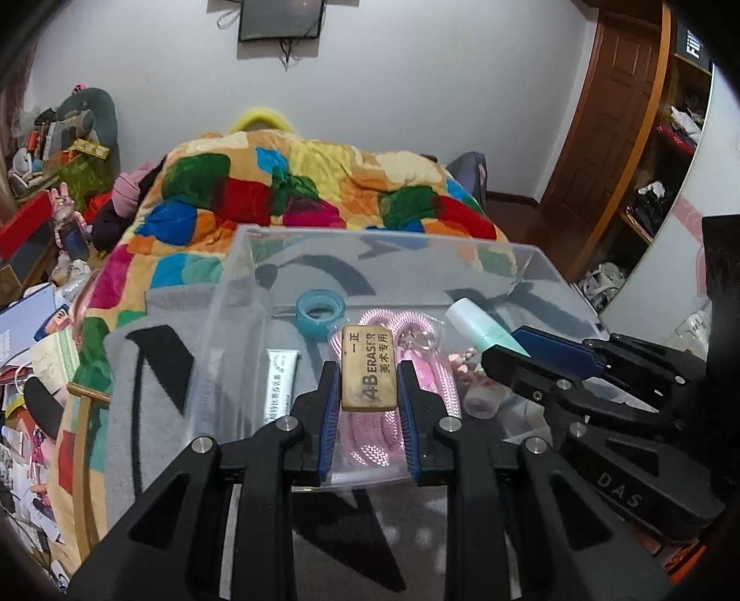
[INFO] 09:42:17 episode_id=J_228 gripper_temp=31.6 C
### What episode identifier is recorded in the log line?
The identifier is J_228.

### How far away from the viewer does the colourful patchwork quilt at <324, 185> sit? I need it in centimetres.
It's roughly 69.0 centimetres from the lens.

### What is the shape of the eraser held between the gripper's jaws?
The eraser is a rectangular block.

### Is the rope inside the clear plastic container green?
No, the rope inside the container is pink rather than green.

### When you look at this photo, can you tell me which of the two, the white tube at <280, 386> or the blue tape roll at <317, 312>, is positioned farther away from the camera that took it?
The blue tape roll.

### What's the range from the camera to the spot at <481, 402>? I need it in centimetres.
Depth: 16.7 centimetres.

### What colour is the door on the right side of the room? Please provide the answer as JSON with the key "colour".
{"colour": "brown"}

